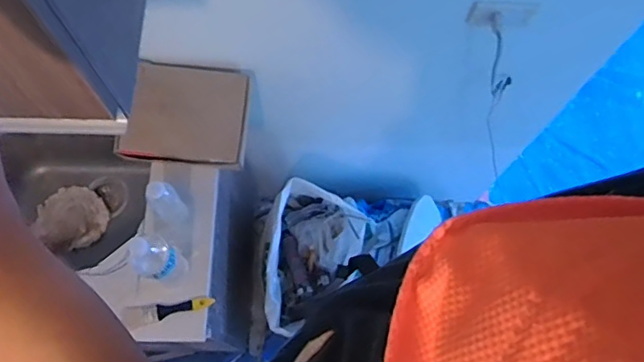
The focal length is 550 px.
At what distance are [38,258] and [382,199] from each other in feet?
5.814

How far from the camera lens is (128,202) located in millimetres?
1454

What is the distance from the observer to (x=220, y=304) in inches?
50.58

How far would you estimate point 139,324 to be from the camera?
1110mm

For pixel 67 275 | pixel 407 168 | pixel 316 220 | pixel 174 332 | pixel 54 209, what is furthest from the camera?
pixel 407 168

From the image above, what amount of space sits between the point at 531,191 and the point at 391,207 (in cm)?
61.7

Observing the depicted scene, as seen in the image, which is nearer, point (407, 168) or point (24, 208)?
point (24, 208)

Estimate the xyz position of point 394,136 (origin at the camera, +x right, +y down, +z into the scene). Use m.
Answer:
(0.244, -0.152, 1.862)

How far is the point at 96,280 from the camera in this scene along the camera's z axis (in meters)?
1.164

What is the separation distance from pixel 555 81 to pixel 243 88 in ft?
2.601

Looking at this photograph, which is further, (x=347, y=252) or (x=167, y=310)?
(x=347, y=252)

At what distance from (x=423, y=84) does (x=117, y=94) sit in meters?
1.249

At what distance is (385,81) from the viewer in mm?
1711

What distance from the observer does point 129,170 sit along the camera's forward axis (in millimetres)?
1480

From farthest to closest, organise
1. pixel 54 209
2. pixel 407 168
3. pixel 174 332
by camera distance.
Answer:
1. pixel 407 168
2. pixel 54 209
3. pixel 174 332

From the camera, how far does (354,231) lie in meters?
1.473

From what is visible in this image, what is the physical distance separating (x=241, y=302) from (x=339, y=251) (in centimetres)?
68.9

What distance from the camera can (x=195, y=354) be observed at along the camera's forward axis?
1.944m

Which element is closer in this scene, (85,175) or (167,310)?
(167,310)

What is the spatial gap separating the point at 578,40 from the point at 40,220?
1394mm

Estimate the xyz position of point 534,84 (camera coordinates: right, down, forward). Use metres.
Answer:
(0.550, -0.249, 1.418)

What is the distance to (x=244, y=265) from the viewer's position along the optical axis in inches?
80.72

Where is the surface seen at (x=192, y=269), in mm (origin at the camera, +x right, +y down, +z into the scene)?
(-275, 189, 1167)
